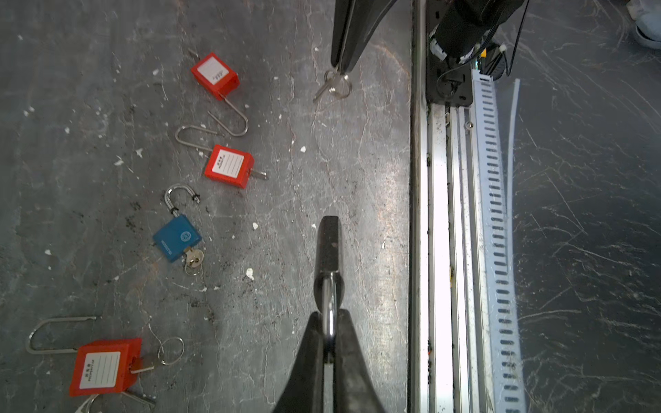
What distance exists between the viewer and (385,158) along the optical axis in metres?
0.324

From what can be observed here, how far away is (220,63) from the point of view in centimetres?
30.8

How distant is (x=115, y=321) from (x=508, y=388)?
0.440 meters

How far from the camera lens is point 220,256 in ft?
0.884

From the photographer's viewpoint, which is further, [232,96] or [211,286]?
[232,96]

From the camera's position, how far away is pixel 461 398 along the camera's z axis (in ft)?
0.857

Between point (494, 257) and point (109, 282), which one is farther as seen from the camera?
point (494, 257)

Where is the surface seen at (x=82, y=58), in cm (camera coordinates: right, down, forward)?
(-33.3, -17.2, 31.0)

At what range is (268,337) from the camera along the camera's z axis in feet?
0.837

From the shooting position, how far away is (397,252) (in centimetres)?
29.4

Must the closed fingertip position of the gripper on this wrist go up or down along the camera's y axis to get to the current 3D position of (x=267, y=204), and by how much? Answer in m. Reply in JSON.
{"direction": "up", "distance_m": 0.041}

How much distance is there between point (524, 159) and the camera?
344 millimetres

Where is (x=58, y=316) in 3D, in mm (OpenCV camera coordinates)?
(-280, 116, 239)

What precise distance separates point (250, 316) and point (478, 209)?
317 millimetres

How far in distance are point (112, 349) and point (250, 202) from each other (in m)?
0.182

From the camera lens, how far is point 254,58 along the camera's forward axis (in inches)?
13.37

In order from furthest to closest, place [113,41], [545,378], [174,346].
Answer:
[113,41]
[545,378]
[174,346]

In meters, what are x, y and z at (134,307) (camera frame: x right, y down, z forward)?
(-0.209, 0.112, 0.248)

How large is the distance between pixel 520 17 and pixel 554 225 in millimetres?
352

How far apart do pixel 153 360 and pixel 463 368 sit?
1.115 feet

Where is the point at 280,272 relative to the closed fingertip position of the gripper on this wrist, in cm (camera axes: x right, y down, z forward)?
(-5.7, 3.4, 17.8)

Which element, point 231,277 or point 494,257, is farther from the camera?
point 494,257

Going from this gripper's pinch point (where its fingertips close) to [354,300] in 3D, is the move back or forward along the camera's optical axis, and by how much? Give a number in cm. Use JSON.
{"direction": "forward", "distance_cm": 18.0}

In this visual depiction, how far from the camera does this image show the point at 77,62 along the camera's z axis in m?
0.308

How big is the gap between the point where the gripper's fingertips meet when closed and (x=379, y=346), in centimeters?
21.2

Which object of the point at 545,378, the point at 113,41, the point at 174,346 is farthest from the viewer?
the point at 113,41

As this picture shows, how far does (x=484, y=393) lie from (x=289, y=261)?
10.32 inches
